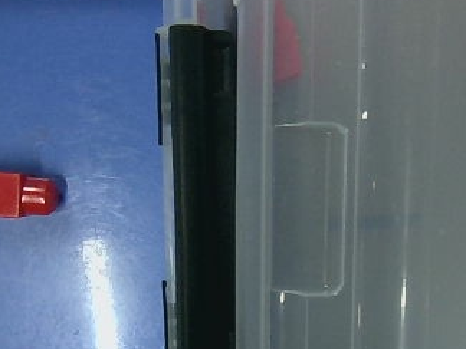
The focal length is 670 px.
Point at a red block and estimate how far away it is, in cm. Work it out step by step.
Location: (9, 194)
Edges: (12, 173), (12, 217)
Apparent size = 217 - 173 = 44 px
Real size ≈ 3.0 cm
Distance = focal length × real size / apparent size = 670 × 3.0 / 44 = 45.7 cm
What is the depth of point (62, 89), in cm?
47.4
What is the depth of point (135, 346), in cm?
50.0
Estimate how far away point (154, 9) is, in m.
0.469
